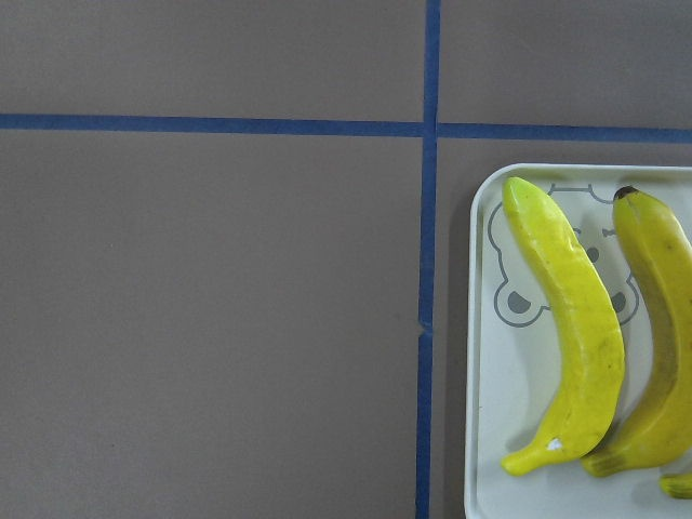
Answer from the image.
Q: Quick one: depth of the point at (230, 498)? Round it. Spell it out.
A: Thirty-five centimetres.
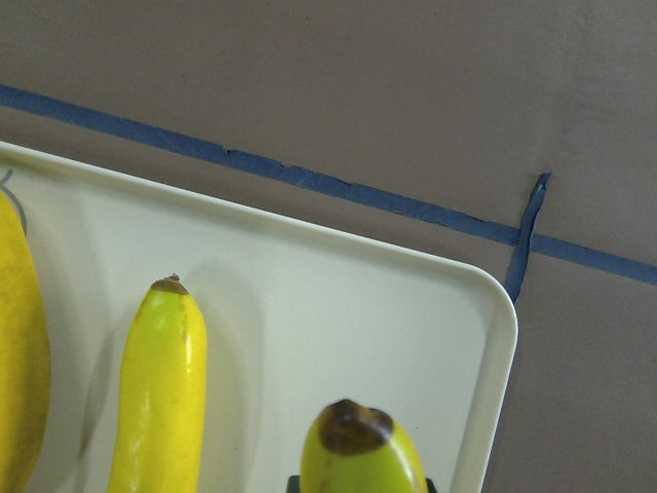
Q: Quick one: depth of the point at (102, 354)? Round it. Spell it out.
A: Twenty-four centimetres.
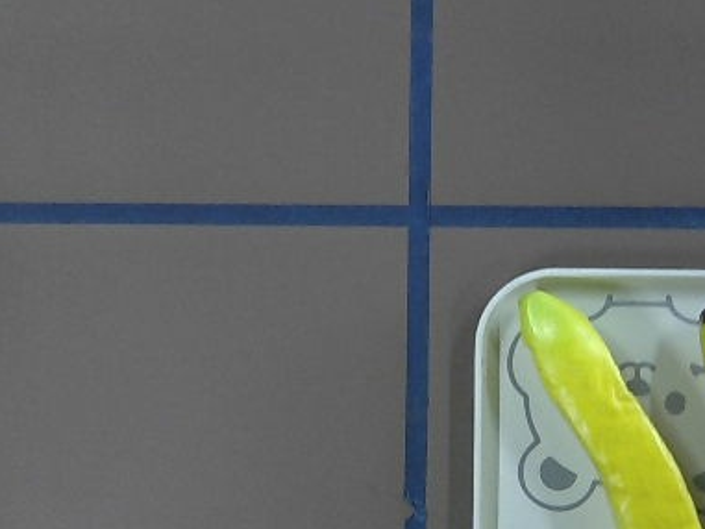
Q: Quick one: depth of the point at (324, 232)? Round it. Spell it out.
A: Forty centimetres.
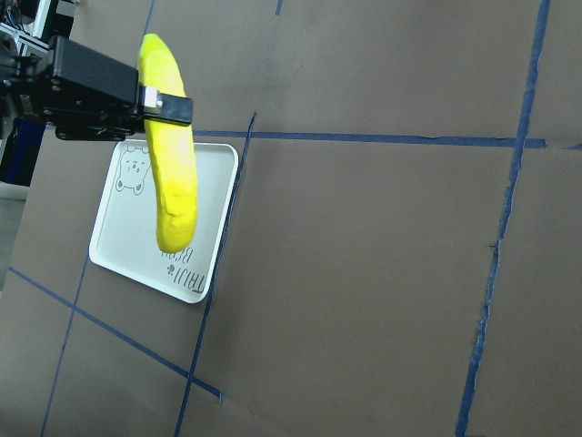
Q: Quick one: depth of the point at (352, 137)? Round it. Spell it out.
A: Fifty-seven centimetres.
